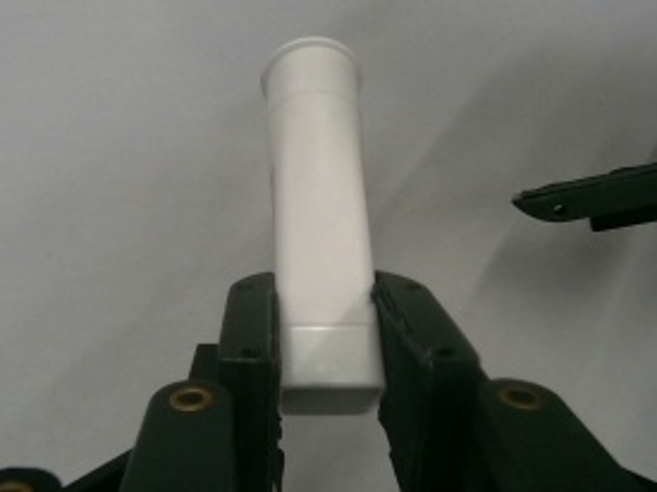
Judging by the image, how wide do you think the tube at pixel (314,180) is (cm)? 1.6 centimetres
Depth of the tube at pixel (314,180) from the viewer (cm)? 9.5 centimetres
